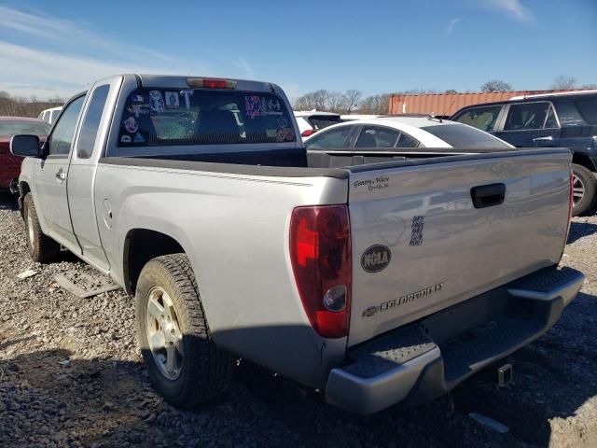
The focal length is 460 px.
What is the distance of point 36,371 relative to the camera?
303 centimetres

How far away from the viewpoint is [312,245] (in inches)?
67.8

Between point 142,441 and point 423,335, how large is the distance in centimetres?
155

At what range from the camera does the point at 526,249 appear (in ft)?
8.47

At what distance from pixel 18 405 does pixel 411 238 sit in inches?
95.4

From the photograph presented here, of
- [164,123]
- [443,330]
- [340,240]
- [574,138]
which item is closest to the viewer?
[340,240]

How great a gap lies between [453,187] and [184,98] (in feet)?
7.86

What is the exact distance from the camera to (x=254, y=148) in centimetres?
399

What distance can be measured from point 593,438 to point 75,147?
157 inches

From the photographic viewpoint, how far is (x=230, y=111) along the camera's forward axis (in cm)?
393

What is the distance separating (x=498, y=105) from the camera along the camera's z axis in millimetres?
8461

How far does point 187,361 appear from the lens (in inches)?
94.6

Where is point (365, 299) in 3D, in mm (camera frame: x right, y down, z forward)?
(269, 303, 1845)

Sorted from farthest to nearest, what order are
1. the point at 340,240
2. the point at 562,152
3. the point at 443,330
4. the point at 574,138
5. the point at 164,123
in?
the point at 574,138, the point at 164,123, the point at 562,152, the point at 443,330, the point at 340,240

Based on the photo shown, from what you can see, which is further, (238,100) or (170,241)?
(238,100)

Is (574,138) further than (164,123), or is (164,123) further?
(574,138)

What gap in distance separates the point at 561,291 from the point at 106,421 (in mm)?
2647

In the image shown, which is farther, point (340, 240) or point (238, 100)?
point (238, 100)

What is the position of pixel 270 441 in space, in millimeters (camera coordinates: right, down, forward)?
(-144, 1132, 2389)

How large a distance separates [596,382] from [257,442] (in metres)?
2.24

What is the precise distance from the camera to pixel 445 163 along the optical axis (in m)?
2.06

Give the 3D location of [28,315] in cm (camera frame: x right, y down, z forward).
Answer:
(-228, 78, 387)

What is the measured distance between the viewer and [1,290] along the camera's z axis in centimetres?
438
